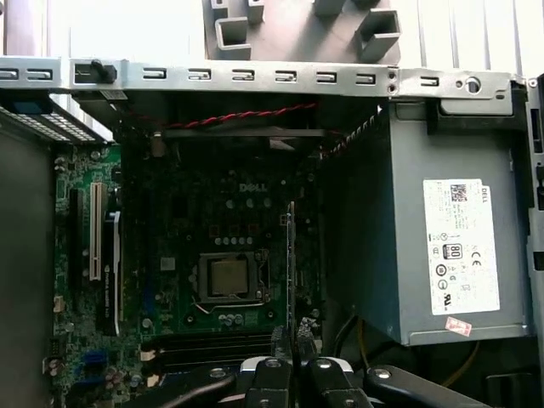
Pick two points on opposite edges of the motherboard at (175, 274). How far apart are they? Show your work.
Actual size ≈ 24.5 cm
Opposite edges: (55, 274), (321, 274)
Size in pixels = 321 - 55 = 266 px
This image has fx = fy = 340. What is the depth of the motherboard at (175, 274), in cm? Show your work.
Distance = focal length × actual size / size in pixels = 340 × 24.5 / 266 = 31.3 cm
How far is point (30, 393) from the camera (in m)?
0.263
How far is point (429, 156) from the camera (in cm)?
19.8
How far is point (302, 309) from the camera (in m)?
0.325
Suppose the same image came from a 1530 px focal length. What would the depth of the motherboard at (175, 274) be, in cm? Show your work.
Distance = focal length × actual size / size in pixels = 1530 × 24.5 / 266 = 140.9 cm
